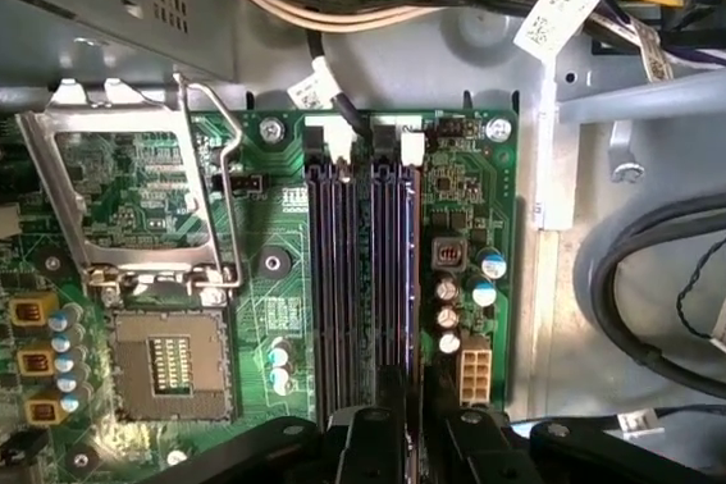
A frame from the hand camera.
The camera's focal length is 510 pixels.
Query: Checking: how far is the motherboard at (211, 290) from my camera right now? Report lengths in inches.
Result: approx. 6.7 in
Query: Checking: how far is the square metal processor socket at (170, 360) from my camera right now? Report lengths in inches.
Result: approx. 6.9 in
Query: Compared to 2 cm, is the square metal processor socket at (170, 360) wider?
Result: yes
